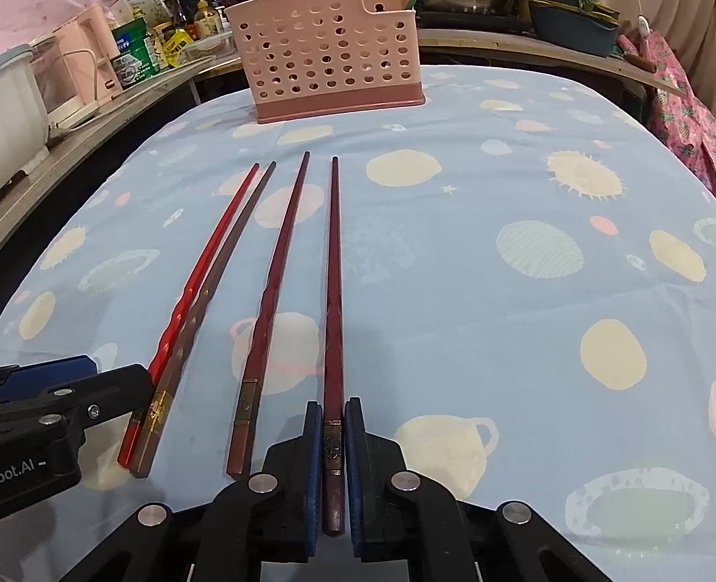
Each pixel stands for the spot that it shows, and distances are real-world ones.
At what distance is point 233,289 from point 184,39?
106.3 cm

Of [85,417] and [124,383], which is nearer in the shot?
[85,417]

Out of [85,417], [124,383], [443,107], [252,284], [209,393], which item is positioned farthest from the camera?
[443,107]

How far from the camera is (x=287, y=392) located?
13.5cm

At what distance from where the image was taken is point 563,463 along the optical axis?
10.0 centimetres

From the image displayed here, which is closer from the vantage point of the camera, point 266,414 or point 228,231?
point 266,414

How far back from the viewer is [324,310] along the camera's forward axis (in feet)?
0.528

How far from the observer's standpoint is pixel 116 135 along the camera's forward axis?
0.401 metres

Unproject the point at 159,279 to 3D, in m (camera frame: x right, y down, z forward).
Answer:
(-0.121, -0.009, 0.195)

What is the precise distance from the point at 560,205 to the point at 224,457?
0.226 metres

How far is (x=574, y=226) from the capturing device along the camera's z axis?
180mm

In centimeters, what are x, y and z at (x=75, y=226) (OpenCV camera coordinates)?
(-29.2, -7.6, 28.5)

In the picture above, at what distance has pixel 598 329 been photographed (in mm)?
133

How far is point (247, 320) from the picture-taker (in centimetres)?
16.2

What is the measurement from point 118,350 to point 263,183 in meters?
0.154

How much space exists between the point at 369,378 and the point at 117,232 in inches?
9.91

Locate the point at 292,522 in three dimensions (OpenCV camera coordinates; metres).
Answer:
(-0.013, 0.046, 0.060)

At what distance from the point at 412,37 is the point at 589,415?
1.139 feet

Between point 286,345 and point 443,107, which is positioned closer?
point 286,345

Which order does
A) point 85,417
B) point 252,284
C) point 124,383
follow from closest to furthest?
1. point 85,417
2. point 124,383
3. point 252,284

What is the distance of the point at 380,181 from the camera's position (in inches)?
9.00

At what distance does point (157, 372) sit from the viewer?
0.144 m

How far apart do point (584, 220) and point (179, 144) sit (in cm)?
41.6
